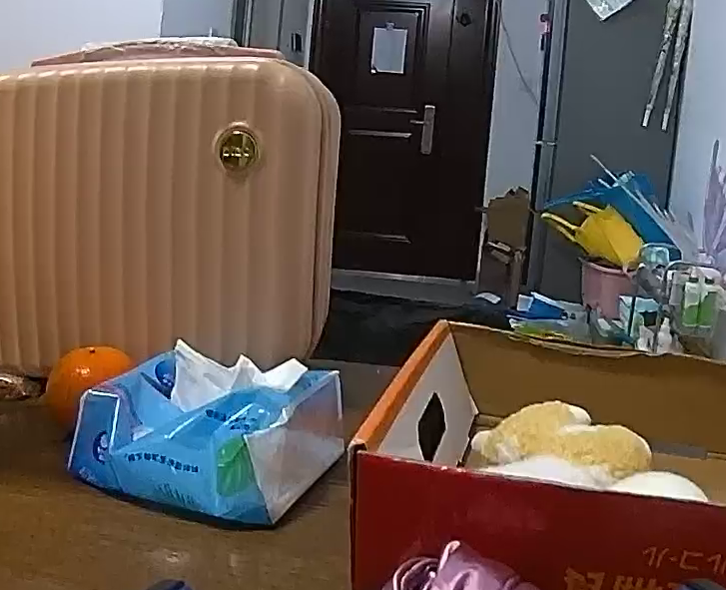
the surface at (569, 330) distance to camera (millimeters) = 2761
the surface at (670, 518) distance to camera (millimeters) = 255
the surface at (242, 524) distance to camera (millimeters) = 359
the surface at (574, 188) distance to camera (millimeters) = 2953
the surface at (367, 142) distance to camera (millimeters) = 4797
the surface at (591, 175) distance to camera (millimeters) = 2927
